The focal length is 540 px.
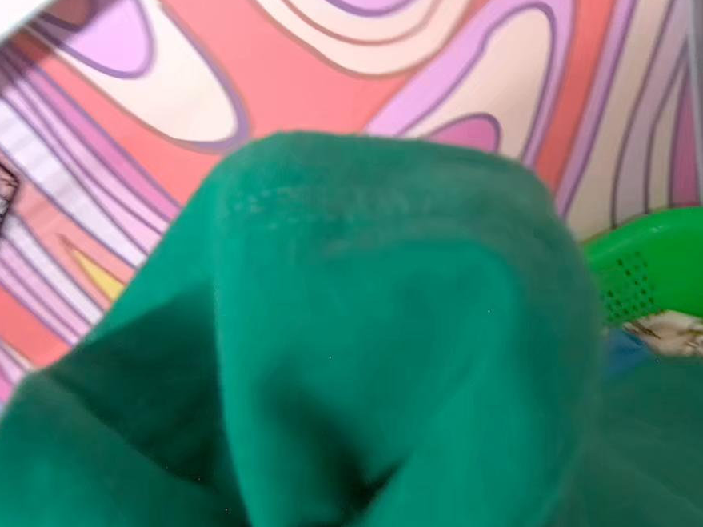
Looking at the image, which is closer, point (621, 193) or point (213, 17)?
point (213, 17)

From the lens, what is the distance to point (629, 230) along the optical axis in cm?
42.4

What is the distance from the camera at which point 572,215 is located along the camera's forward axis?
17.25 inches

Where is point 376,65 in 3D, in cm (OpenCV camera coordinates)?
(1.7, -12.0, 36.1)

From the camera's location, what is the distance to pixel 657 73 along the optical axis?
1.234ft

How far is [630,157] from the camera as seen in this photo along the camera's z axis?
0.412 m

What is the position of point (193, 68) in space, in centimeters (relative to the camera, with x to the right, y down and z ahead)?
(-9.8, -11.3, 35.3)

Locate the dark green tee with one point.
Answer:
(384,411)

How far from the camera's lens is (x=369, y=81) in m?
0.367

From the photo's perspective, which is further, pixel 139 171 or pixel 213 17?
pixel 139 171

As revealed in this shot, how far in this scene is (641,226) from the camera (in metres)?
0.421

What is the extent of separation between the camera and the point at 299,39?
0.349 metres

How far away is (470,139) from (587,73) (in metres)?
0.088

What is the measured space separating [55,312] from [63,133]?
153mm

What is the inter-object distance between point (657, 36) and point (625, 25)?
2.5cm

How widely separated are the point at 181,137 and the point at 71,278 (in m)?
0.149

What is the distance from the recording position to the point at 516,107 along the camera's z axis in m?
0.384

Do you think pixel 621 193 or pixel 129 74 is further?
pixel 621 193
